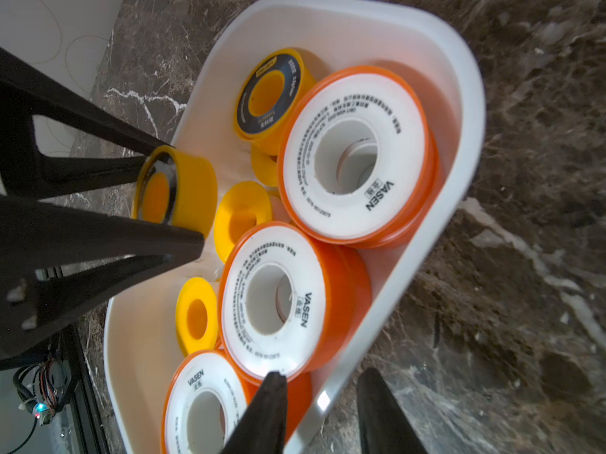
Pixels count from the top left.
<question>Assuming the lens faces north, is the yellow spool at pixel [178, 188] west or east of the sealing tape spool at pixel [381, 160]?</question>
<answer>west</answer>
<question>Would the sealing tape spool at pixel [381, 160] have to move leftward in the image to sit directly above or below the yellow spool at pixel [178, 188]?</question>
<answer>yes</answer>
